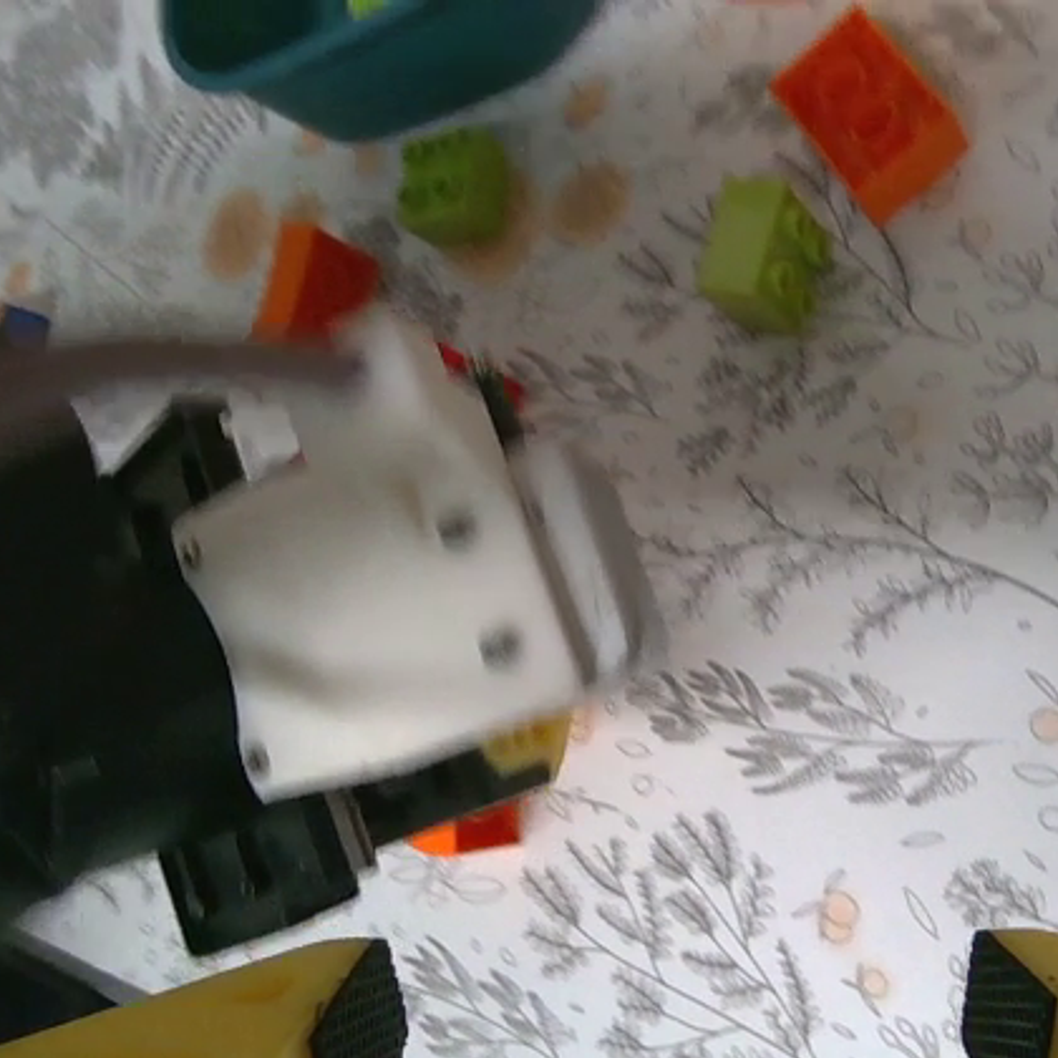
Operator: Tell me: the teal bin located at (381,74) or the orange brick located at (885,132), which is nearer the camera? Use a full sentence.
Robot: Out of the teal bin located at (381,74) and the orange brick located at (885,132), closest to the camera is the orange brick.
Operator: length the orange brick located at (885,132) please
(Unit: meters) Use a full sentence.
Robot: The longest measurement of the orange brick located at (885,132) is around 0.052 m.
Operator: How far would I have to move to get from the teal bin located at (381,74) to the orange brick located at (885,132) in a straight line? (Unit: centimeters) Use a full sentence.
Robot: The estimated distance from the orange brick located at (885,132) to the teal bin located at (381,74) is 18.0 cm.
